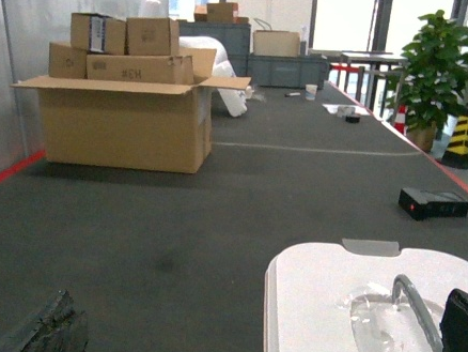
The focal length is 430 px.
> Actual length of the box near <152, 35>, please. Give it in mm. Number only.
140
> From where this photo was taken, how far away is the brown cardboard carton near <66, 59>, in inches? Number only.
47.3
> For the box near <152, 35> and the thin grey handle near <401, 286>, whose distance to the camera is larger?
box
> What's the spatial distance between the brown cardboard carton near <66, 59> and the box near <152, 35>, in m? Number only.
0.253
